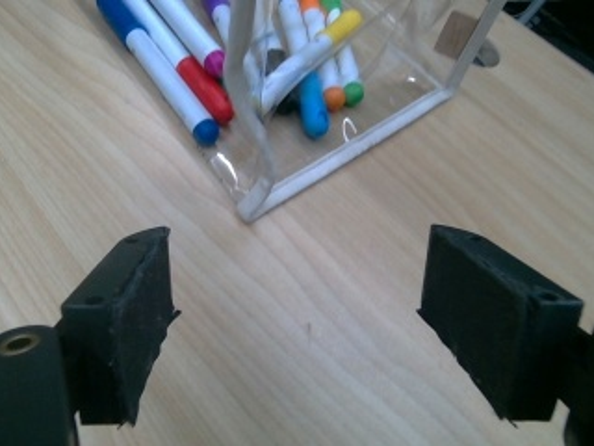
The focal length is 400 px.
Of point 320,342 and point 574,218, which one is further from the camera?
point 574,218

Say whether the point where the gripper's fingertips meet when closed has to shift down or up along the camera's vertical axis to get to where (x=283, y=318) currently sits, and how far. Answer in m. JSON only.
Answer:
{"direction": "down", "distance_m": 0.037}

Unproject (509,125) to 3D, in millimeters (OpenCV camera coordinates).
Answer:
(160, -74, 320)

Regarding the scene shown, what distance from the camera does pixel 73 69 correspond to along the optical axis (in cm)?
23.0

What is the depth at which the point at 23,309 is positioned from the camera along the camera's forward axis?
162mm

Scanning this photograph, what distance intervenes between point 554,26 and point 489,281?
87.89 inches

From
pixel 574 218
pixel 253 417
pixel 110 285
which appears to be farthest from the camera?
pixel 574 218

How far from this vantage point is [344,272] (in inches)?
8.51

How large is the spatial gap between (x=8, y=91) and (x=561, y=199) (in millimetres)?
358

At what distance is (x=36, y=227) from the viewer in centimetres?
18.0

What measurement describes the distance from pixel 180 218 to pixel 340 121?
0.420 feet

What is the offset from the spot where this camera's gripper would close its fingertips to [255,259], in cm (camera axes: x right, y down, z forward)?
(-2.1, 1.0, 9.2)

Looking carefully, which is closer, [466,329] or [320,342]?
[466,329]

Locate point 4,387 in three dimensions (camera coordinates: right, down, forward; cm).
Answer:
(-4.0, 2.2, 5.1)

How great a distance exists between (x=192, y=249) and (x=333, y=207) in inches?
3.34

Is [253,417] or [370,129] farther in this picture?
[370,129]

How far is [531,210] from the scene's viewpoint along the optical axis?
0.917 feet

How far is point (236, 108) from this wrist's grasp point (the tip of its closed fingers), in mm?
74

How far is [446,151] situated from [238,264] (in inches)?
6.72

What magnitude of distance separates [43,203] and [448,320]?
18.6 cm

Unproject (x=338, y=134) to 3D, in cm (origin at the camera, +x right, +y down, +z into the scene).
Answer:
(2.6, -5.7, 26.4)

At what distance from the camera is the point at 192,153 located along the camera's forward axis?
22.6 centimetres

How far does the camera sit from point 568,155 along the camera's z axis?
0.322 metres

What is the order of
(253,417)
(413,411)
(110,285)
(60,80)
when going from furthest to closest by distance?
(60,80)
(413,411)
(253,417)
(110,285)

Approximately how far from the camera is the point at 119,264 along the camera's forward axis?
0.077 metres

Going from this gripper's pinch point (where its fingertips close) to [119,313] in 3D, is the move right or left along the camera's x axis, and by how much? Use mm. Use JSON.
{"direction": "left", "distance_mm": 29}

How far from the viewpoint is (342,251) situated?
0.728 ft
